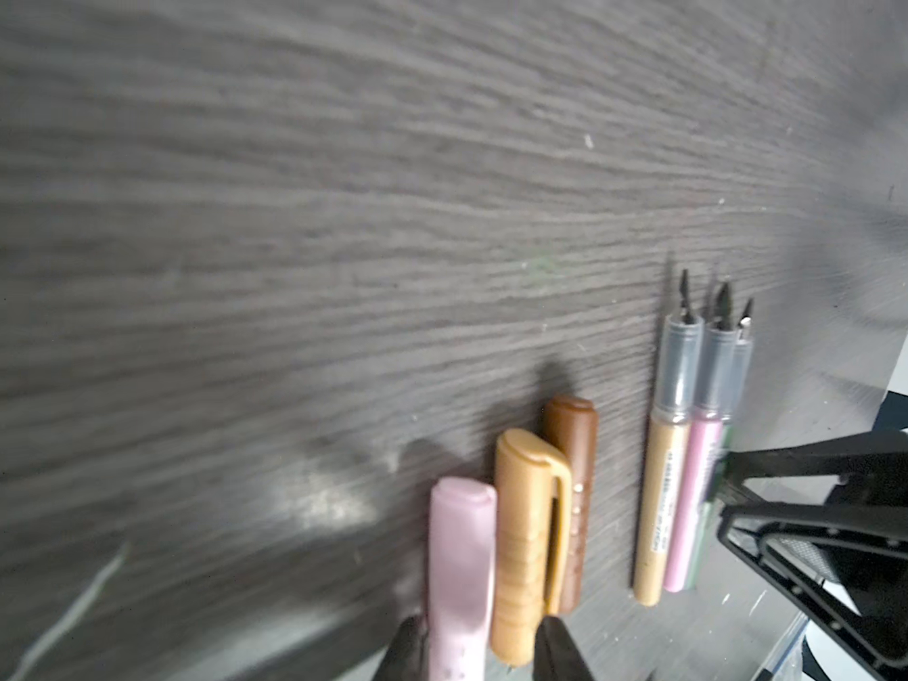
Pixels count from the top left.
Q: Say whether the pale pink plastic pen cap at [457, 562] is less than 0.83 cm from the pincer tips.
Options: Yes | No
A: No
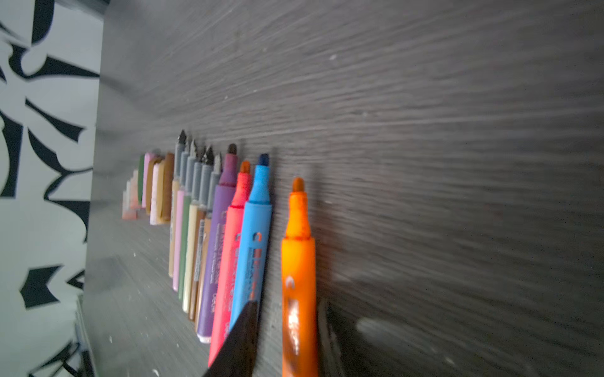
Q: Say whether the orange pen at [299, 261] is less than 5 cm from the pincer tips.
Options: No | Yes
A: Yes
